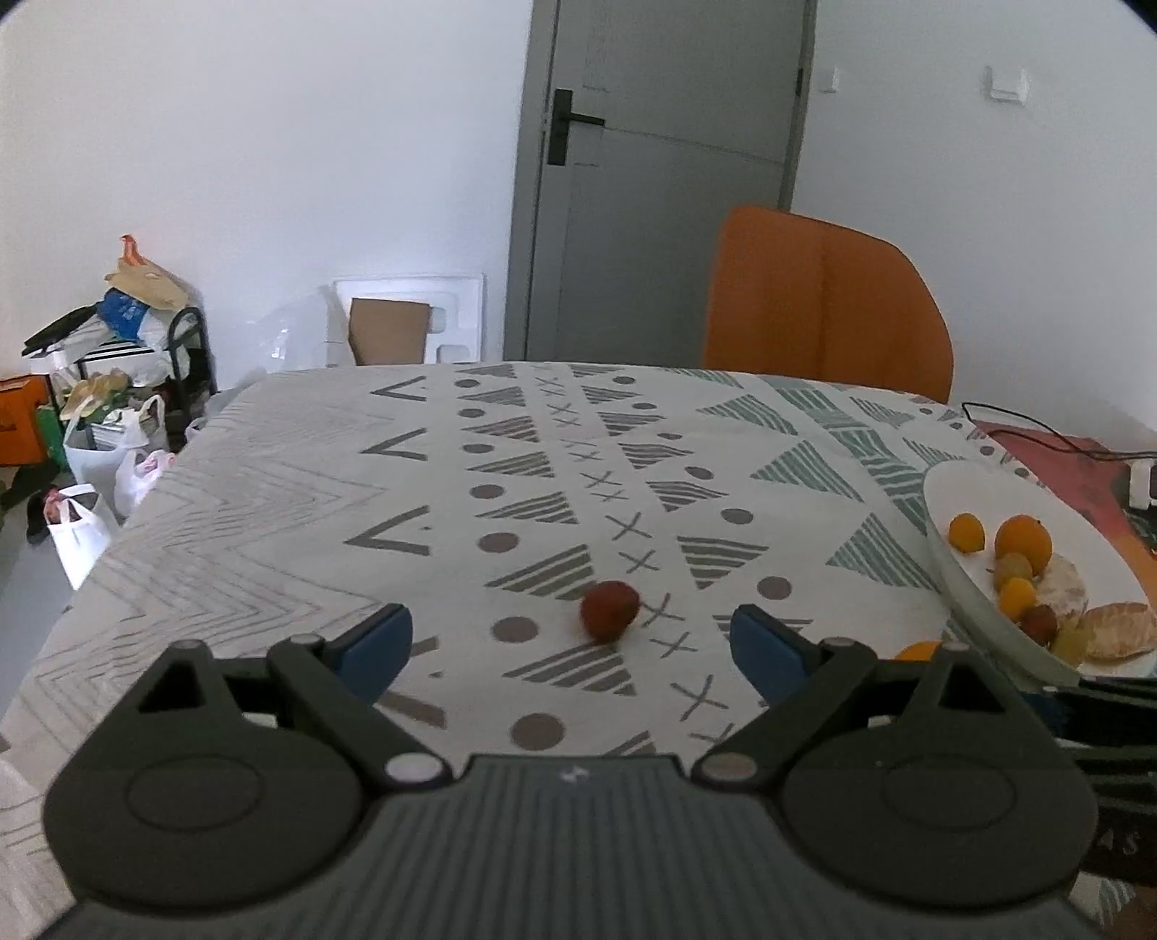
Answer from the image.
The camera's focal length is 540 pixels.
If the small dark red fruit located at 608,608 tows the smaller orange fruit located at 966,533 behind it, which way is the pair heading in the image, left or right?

Left.

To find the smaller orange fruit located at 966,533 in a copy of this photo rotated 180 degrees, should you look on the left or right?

Left.

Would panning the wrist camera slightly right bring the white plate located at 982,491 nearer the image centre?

Yes.

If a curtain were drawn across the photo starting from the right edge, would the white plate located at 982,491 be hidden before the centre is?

Yes.

